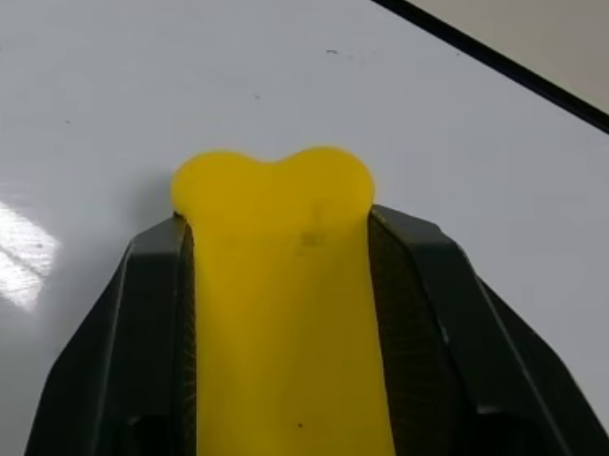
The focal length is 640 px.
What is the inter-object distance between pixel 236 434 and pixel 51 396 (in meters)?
0.030

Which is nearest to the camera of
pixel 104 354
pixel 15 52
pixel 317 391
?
pixel 104 354

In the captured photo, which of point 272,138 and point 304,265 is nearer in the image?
point 304,265

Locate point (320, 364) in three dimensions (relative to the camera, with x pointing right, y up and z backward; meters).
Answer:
(0.002, -0.019, -0.091)

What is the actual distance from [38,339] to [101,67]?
55 millimetres

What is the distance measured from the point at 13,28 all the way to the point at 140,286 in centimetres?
7.7

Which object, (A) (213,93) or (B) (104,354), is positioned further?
(A) (213,93)

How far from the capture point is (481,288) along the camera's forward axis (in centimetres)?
7.6

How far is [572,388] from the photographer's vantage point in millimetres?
71

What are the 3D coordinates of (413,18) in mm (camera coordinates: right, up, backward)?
(24, 47, -143)

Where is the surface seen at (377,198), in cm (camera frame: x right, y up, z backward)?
(1.4, 0.6, -12.8)

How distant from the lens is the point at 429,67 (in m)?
0.140

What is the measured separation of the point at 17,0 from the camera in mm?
123

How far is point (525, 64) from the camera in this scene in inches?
5.75

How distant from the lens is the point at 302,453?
85 millimetres

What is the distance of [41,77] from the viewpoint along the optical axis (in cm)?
11.9

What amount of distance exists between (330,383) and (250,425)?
0.040 ft

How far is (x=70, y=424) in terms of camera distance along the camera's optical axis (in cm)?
6.1

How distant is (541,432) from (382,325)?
0.030m

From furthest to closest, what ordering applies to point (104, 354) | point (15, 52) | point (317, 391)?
1. point (15, 52)
2. point (317, 391)
3. point (104, 354)

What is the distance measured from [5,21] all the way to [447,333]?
0.105 meters

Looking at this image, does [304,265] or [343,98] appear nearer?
[304,265]

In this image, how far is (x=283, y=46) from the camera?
5.28 inches
